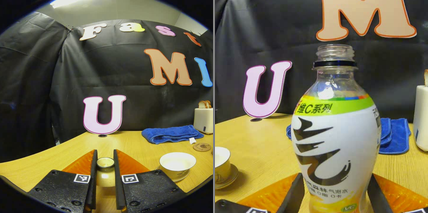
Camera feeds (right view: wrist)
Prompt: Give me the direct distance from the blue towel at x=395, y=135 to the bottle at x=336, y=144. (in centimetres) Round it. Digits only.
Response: 37

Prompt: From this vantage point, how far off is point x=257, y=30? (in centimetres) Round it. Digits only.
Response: 71

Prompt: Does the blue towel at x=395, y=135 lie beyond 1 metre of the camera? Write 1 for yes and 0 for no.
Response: 0

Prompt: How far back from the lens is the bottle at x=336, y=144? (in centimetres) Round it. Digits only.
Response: 8

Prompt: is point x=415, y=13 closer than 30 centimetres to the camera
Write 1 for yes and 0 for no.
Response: 0

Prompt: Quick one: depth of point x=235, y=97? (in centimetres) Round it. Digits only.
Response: 90

